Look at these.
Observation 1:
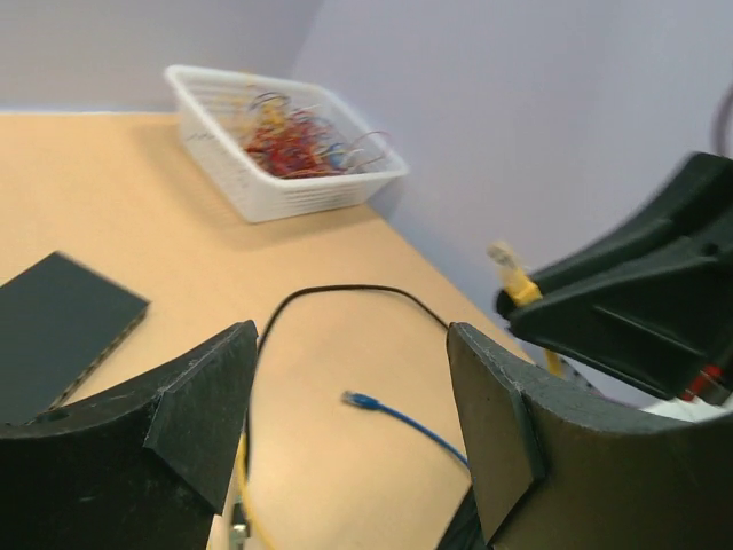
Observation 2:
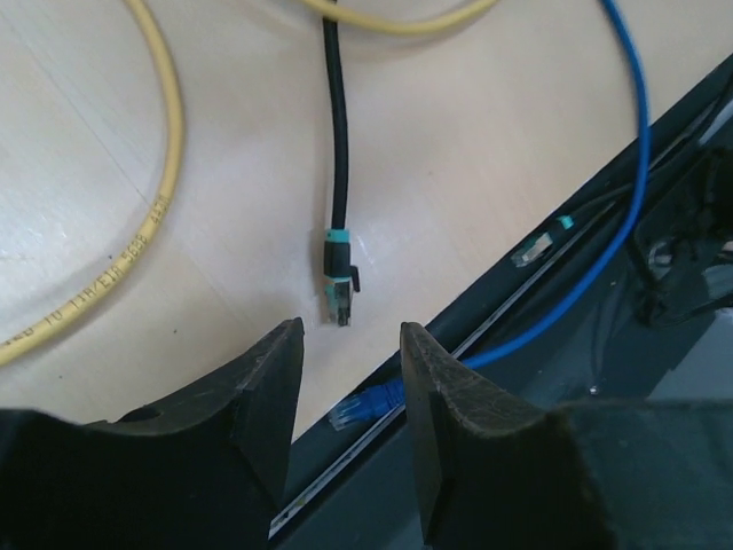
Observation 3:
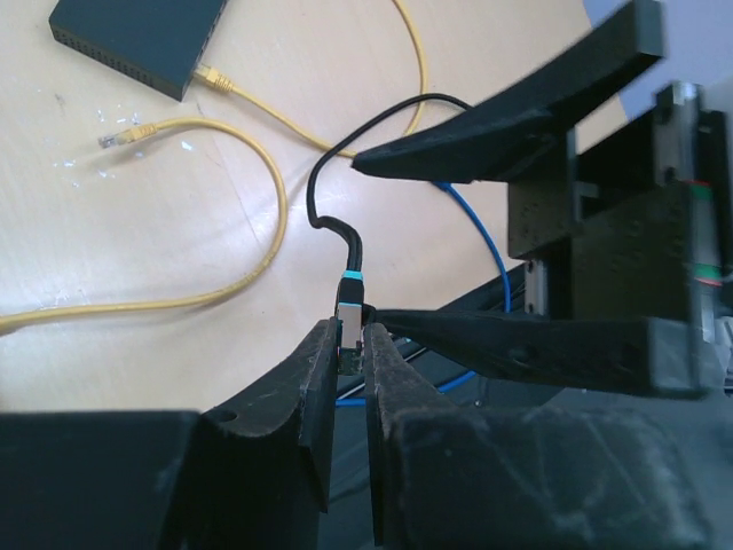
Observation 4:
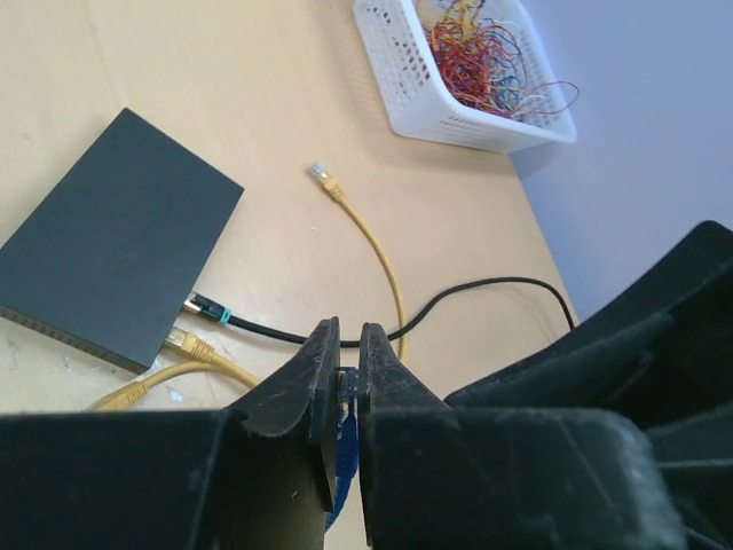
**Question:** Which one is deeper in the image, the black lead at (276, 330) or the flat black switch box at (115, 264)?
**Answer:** The black lead

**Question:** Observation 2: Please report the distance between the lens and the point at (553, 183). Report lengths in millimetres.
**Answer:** Around 264 millimetres

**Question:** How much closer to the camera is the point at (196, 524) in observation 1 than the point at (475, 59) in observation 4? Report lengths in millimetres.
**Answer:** 528 millimetres

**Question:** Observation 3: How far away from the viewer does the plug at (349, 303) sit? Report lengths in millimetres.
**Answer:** Around 150 millimetres

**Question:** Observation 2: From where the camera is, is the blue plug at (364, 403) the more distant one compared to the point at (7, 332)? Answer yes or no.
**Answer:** Yes

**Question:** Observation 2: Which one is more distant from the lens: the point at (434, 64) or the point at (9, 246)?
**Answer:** The point at (434, 64)

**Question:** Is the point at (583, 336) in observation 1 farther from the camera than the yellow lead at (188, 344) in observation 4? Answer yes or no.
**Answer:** No

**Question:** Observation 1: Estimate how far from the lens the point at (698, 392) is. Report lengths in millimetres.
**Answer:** Around 190 millimetres

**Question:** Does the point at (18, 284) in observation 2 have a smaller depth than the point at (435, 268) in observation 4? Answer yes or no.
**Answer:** Yes

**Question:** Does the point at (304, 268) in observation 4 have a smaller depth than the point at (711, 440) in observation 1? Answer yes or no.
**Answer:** No

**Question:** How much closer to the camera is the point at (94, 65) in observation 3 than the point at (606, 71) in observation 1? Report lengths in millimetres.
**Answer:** 262 millimetres

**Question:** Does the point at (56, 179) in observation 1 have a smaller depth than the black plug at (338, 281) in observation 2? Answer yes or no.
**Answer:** No

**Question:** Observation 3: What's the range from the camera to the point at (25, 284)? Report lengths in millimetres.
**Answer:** Around 319 millimetres

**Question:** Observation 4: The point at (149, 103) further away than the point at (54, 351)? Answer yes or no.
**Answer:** Yes

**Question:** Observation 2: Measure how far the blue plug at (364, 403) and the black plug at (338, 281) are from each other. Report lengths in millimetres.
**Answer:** Around 64 millimetres

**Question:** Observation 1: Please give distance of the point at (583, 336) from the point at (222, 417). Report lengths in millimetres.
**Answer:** Around 152 millimetres

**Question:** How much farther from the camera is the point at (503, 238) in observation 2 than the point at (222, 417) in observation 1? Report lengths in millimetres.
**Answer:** 135 millimetres

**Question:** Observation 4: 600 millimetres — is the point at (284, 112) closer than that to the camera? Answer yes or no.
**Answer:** Yes

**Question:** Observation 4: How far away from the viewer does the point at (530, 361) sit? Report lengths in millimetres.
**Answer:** Around 154 millimetres

